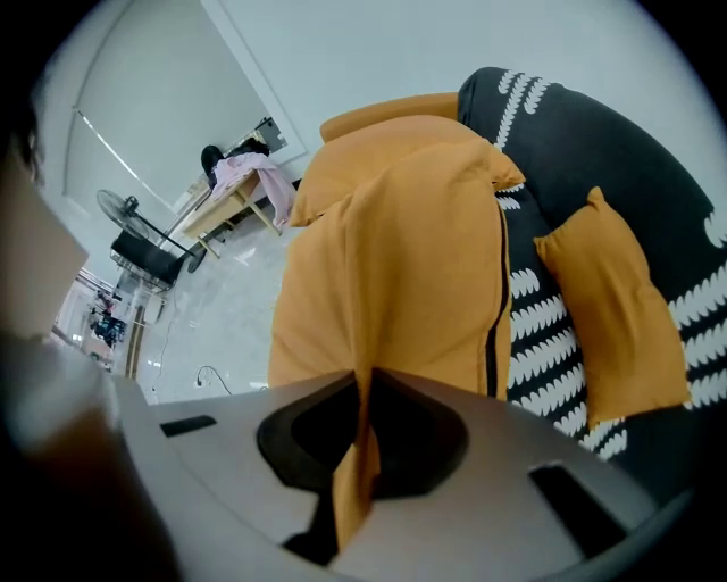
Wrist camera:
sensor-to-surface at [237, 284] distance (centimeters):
103.2
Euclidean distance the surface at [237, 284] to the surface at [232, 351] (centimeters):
46.8
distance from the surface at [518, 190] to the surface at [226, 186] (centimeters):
136.5
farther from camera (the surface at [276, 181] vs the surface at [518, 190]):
surface at [276, 181]
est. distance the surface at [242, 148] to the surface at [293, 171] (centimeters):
43.0
